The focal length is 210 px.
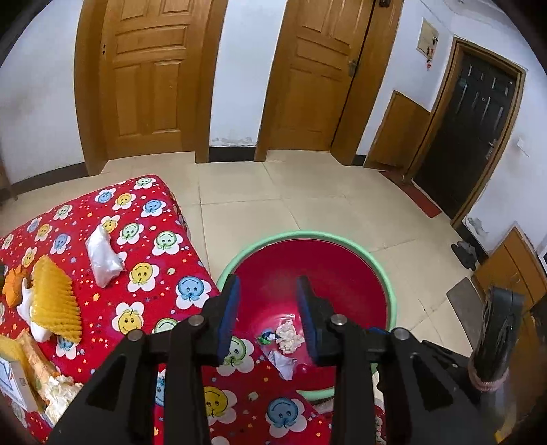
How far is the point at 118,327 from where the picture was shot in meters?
0.14

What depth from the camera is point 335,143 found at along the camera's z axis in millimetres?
1935

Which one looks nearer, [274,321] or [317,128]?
[274,321]

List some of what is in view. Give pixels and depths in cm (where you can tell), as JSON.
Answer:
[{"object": "red basin", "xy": [342, 260], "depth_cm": 32.7}, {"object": "pale folded scrap", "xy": [284, 365], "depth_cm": 36.0}, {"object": "white crumpled bag", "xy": [102, 257], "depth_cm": 16.6}, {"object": "red smiley-flower cloth", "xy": [137, 301], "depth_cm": 16.8}, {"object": "crumpled tissue", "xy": [290, 338], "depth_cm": 41.2}, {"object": "yellow foam net", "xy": [56, 305]}]

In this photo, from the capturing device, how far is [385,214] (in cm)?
143.2

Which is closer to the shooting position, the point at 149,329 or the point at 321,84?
the point at 149,329

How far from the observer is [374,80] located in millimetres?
1312

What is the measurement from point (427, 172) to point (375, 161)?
73.1 centimetres

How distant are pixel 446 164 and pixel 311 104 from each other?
1.64 m

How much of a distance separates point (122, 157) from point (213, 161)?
2.622ft

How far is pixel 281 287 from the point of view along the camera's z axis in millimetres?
399

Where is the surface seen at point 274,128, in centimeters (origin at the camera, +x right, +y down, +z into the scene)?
(2.6, -83.7, 166.0)

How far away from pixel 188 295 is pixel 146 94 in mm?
1565

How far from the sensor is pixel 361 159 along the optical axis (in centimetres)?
191.0

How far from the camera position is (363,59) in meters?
1.29

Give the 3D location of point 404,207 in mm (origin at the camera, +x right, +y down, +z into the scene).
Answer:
(1194, -171, 1603)

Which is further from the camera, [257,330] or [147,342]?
[257,330]

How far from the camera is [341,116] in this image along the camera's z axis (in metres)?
1.78
